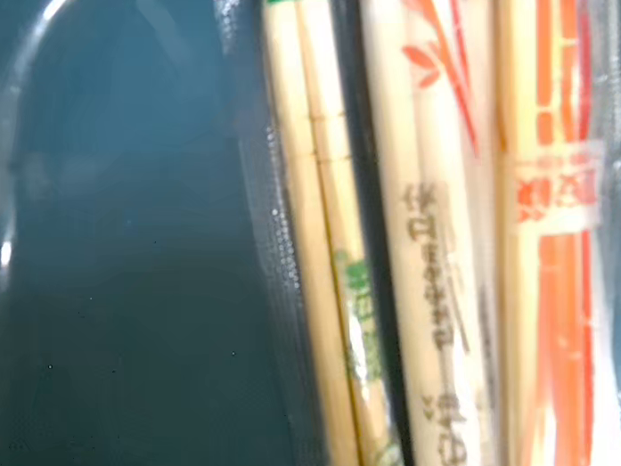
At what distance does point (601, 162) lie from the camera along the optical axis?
100 millimetres

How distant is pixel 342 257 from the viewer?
0.09m

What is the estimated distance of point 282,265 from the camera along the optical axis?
95 millimetres

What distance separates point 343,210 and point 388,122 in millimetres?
14

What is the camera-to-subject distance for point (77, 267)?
0.284 feet

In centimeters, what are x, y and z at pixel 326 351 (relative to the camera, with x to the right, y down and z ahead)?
(0.2, 1.7, 9.6)

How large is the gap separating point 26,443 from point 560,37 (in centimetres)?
9.8

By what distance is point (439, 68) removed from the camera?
0.09 m

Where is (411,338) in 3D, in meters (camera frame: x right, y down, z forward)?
(0.015, 0.015, 0.097)

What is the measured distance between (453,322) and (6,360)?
6.9cm

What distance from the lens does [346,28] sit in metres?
0.09

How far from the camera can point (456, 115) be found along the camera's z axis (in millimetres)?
93

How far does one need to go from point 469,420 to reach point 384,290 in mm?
23

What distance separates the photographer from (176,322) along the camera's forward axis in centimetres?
9.1

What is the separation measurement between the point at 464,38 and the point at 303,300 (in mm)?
45

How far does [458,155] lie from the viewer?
93 mm

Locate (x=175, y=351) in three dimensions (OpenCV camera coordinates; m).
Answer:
(-0.021, 0.017, 0.091)

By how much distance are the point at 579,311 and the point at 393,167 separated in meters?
0.04
